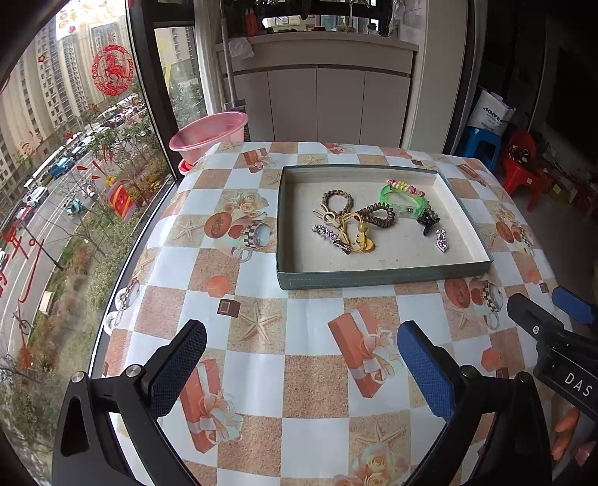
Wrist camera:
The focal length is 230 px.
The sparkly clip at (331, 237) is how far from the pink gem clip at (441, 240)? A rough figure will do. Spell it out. Sixteen centimetres.
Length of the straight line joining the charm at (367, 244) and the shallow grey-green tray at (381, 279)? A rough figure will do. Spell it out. Six centimetres.
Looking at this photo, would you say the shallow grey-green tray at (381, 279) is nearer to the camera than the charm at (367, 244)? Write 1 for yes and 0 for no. 1
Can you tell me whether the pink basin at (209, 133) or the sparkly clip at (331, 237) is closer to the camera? The sparkly clip.
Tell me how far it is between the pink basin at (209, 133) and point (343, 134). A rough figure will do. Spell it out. Eighty-five centimetres.
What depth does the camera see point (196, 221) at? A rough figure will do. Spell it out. Thirty-three centimetres.
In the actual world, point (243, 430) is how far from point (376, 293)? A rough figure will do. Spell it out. Twenty-one centimetres.
